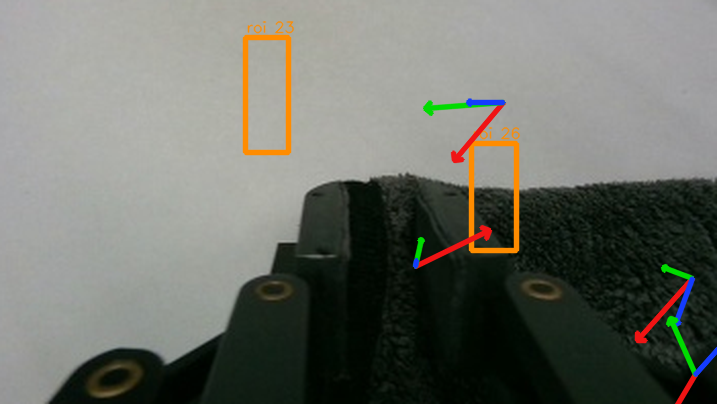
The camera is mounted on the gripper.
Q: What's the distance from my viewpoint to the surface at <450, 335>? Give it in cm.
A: about 7.7 centimetres
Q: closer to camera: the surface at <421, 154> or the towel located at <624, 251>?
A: the towel located at <624, 251>
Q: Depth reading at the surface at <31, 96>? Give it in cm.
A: about 14.7 centimetres
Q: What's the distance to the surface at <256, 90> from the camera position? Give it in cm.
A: about 14.9 centimetres
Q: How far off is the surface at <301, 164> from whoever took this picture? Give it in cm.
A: about 13.7 centimetres
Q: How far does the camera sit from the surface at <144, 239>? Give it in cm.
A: about 12.5 centimetres
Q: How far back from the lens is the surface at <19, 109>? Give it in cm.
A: about 14.5 centimetres
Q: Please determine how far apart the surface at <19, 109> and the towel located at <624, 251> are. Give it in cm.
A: about 18.5 centimetres
